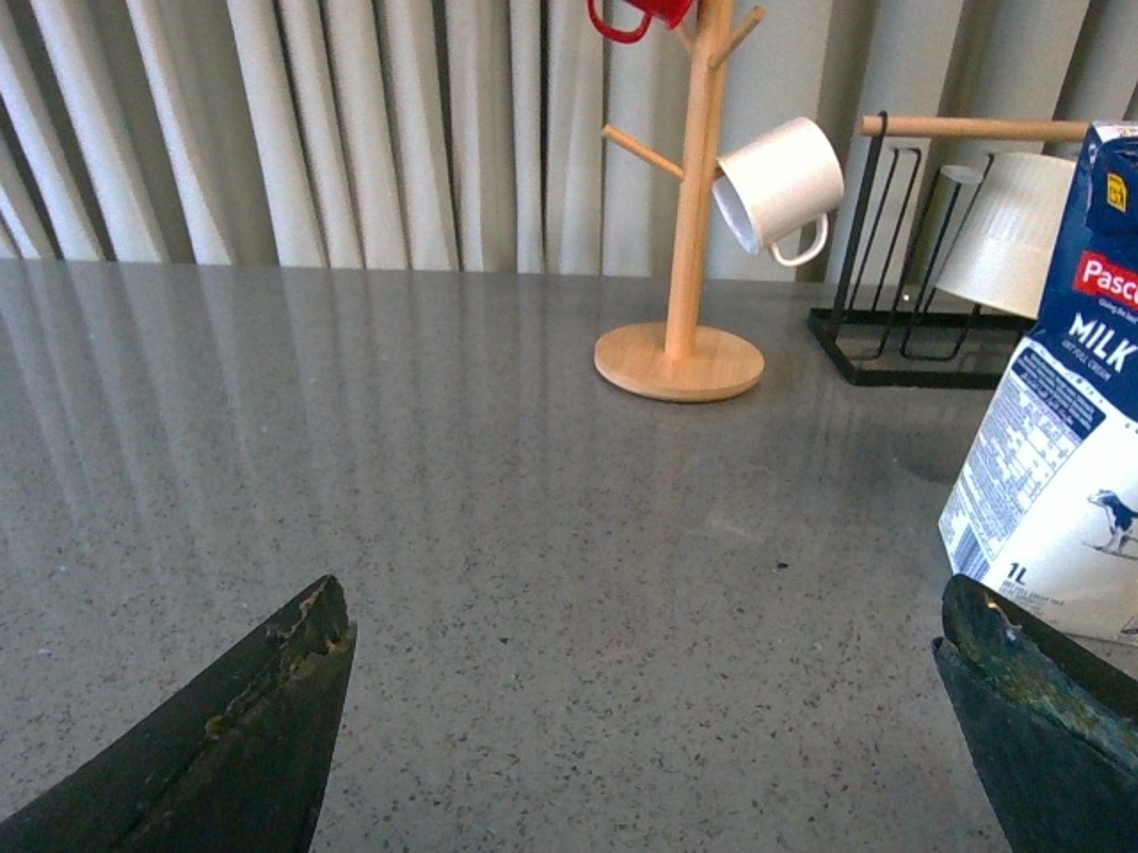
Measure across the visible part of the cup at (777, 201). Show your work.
True size: about 8.0 cm
Opposite edges: (731, 227), (840, 168)
Size in the image = sqrt((840 - 731)^2 + (227 - 168)^2) = 124 px
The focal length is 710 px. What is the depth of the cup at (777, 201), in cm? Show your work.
Depth = focal length * true size / size in the image = 710 * 8.0 / 124 = 45.8 cm
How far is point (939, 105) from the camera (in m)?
0.652
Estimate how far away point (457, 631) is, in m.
0.305
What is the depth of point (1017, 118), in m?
0.641
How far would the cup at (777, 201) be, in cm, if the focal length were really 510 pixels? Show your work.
Depth = focal length * true size / size in the image = 510 * 8.0 / 124 = 32.9 cm
